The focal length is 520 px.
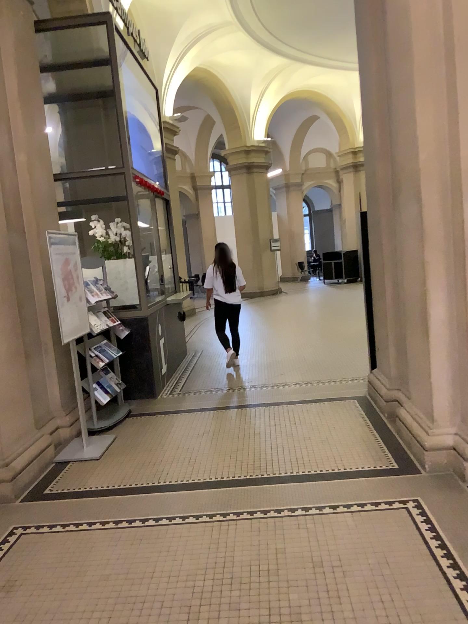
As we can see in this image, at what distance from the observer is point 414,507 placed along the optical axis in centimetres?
291

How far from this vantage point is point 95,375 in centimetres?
468

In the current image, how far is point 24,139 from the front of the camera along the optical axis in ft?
14.3

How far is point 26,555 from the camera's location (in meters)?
2.80

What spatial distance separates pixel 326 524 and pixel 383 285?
7.67 ft

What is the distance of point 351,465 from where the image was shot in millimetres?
3516

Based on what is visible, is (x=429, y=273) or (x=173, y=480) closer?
(x=429, y=273)

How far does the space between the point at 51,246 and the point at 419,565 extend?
3321 mm

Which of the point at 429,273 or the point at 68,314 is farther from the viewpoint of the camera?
the point at 68,314

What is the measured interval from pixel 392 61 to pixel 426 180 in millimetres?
915

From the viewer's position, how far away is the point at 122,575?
8.33 ft

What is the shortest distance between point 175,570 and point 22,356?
221 cm

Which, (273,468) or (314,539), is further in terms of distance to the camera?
(273,468)

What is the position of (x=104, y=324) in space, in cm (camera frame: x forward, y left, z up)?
(484, 122, -13)

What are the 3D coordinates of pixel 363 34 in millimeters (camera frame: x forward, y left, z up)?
(4457, -1103, 2374)

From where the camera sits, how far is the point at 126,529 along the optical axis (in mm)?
2977

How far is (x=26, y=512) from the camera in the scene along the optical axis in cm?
327

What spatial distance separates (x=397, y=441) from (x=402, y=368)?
60cm

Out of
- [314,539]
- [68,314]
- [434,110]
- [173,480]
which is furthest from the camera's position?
[68,314]

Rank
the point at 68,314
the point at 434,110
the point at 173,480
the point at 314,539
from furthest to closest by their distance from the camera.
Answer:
the point at 68,314
the point at 173,480
the point at 434,110
the point at 314,539

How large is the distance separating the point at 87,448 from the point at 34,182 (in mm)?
2272

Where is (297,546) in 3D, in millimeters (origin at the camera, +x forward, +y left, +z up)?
(2646, -319, -1204)

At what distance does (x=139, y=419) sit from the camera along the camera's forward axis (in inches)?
194
